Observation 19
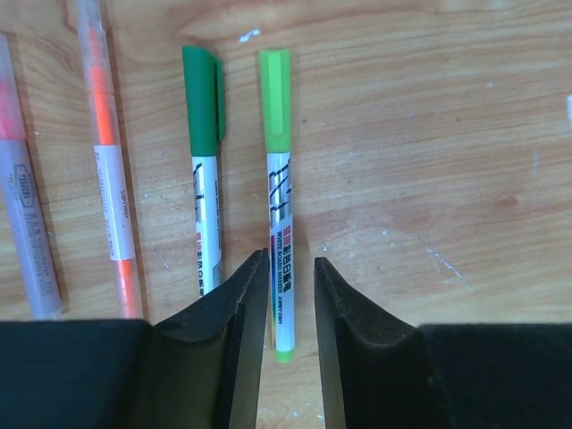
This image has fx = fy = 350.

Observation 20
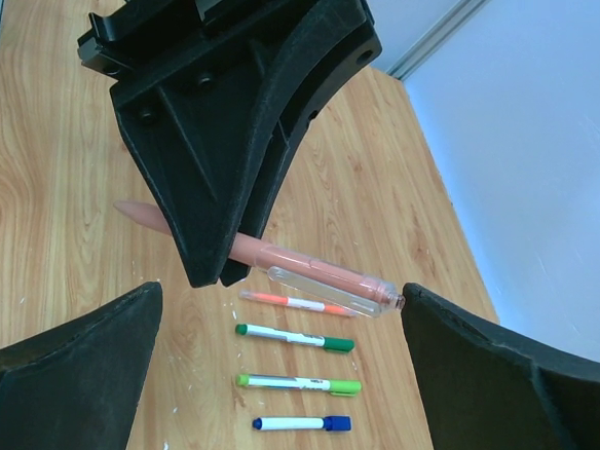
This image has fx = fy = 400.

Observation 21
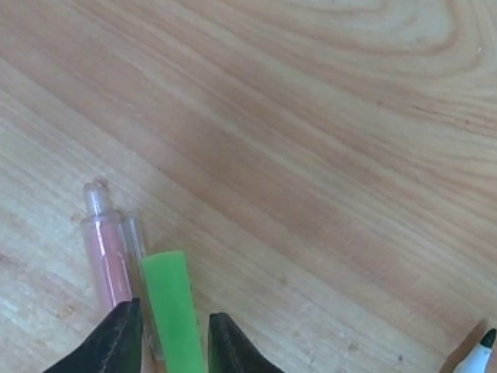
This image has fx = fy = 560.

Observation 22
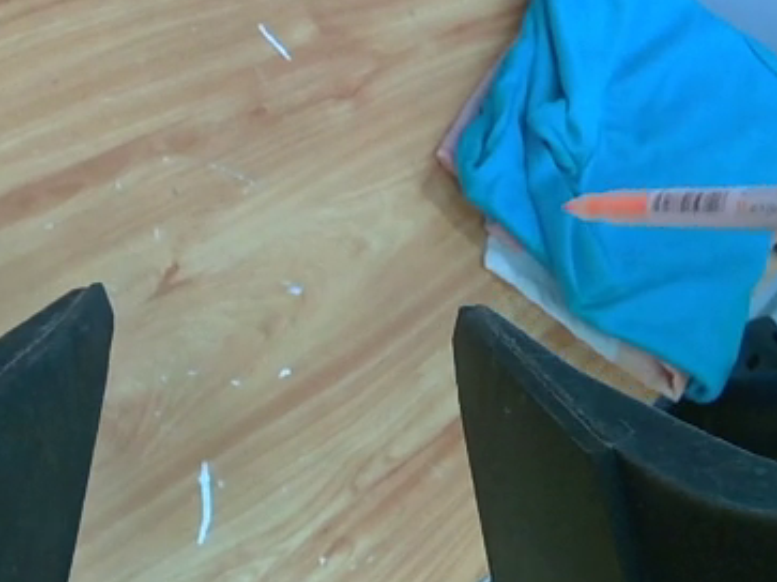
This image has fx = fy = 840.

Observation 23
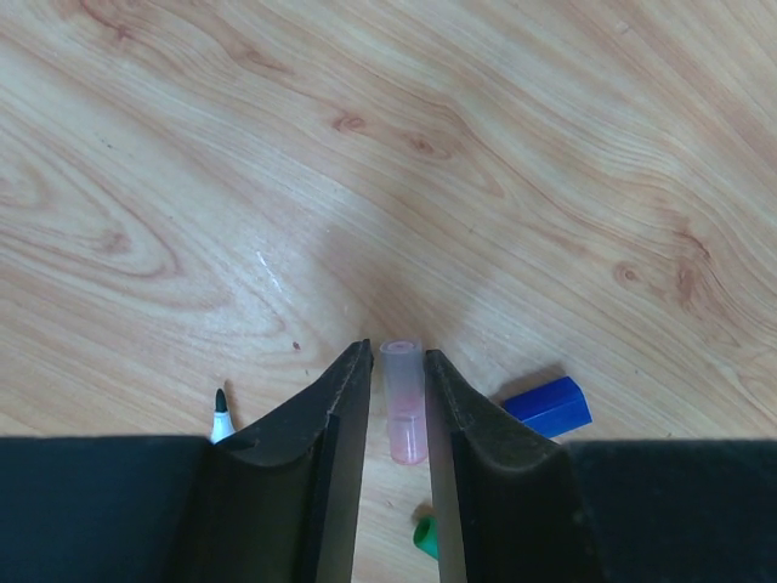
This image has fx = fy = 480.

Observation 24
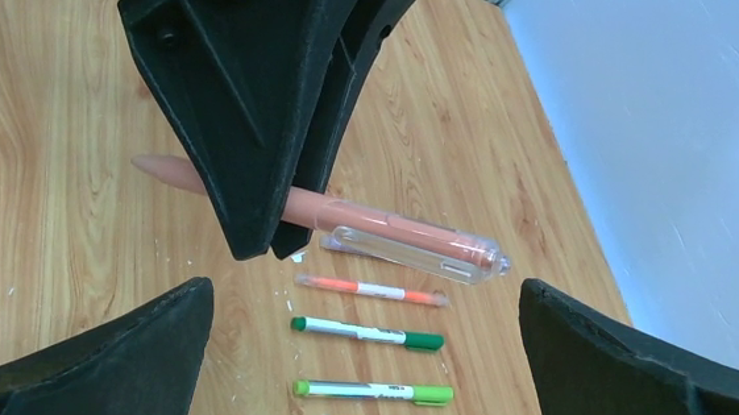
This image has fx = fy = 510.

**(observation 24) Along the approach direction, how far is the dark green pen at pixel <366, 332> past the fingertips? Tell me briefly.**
11 cm more.

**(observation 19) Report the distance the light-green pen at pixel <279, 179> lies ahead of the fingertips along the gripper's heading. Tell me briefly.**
Looks like 3 cm.

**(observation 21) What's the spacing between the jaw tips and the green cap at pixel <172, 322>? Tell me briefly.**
Close to 1 cm.

